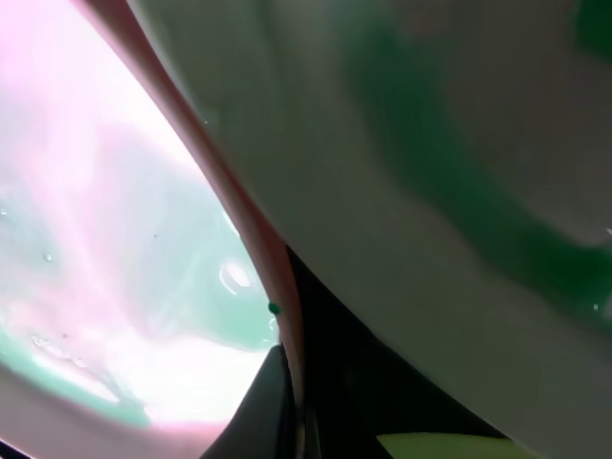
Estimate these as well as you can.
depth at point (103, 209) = 9 centimetres
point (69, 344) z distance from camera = 12 centimetres
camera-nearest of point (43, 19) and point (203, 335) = point (43, 19)
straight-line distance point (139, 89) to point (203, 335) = 6 centimetres
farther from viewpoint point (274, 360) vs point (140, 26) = point (274, 360)
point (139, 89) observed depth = 7 centimetres
